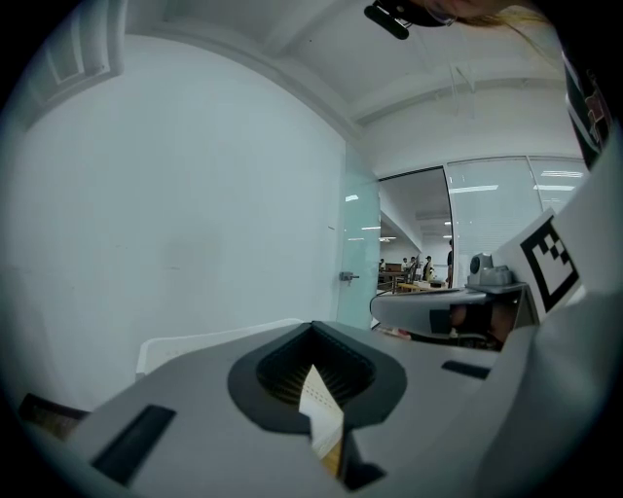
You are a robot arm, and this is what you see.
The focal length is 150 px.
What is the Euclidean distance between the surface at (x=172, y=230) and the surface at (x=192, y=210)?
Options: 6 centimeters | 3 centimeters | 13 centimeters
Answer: 13 centimeters
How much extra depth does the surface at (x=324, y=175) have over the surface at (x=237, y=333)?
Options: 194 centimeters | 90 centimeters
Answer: 90 centimeters
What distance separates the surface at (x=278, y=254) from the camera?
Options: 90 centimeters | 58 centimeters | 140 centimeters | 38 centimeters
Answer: 90 centimeters
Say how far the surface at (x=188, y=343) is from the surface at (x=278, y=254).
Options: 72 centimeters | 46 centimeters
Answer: 72 centimeters
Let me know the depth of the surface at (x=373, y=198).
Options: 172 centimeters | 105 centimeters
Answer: 172 centimeters
